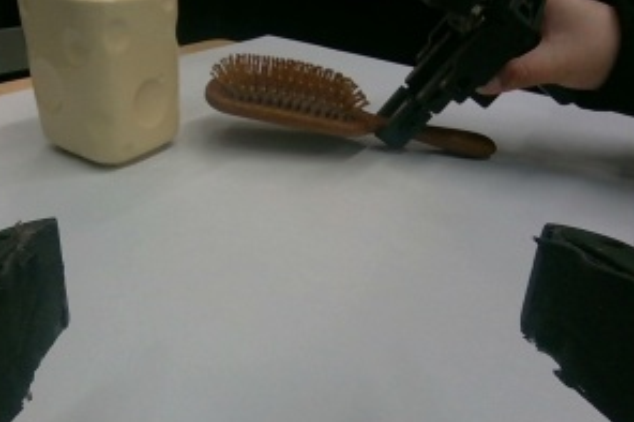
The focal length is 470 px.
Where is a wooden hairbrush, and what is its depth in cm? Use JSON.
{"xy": [290, 93], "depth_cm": 35.6}
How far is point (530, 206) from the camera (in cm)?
32.2
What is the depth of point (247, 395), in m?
0.18
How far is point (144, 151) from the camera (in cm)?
33.6
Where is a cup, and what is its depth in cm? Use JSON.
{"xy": [97, 22], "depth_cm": 27.1}
